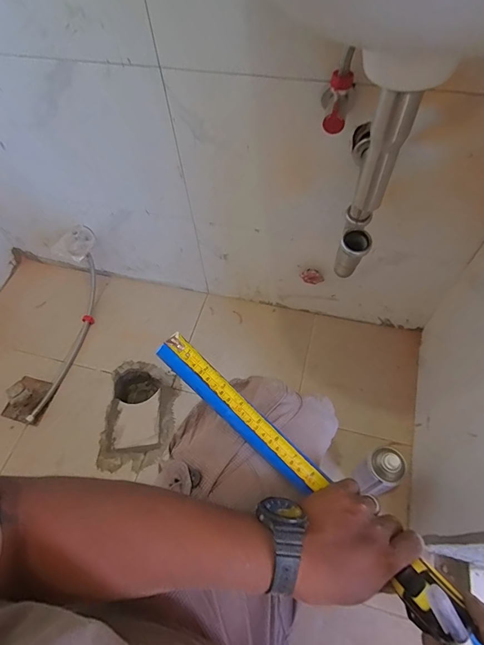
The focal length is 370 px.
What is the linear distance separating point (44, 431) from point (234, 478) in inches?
26.36

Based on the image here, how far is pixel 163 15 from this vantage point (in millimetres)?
495

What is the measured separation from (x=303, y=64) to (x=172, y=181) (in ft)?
1.062

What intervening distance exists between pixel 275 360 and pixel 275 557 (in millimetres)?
617

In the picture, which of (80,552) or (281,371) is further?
(281,371)

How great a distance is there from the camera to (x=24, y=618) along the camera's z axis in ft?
0.702

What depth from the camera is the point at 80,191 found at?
0.859 m

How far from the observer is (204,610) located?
1.153 feet

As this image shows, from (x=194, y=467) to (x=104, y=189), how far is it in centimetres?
66.8

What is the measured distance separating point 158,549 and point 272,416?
181 mm

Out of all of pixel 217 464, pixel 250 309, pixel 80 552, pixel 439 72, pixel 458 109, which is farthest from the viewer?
pixel 250 309

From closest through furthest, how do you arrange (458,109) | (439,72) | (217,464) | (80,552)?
(80,552), (439,72), (217,464), (458,109)

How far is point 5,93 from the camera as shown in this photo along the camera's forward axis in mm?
663

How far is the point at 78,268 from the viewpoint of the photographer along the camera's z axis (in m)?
1.083

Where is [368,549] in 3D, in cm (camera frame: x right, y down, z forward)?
(11.0, 19.7, 32.2)

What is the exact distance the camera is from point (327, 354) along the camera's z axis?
921 mm

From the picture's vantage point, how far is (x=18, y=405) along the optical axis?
0.852m

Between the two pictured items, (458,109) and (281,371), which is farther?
(281,371)

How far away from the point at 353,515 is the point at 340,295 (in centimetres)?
61.5

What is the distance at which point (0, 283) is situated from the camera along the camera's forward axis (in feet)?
3.526

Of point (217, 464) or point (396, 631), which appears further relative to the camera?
point (396, 631)

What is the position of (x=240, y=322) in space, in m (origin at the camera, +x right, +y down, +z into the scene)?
(-0.004, -0.001, 0.986)

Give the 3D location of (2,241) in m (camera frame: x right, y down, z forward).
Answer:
(-0.669, -0.226, 1.037)
